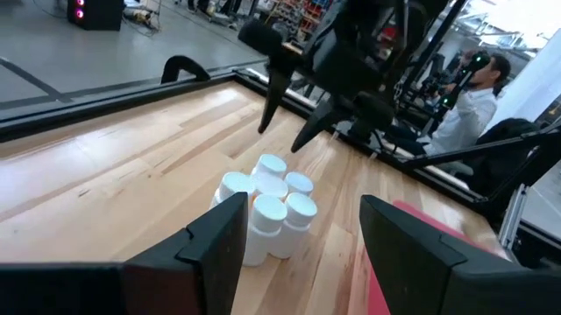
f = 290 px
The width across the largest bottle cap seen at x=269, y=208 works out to 3.2 centimeters.
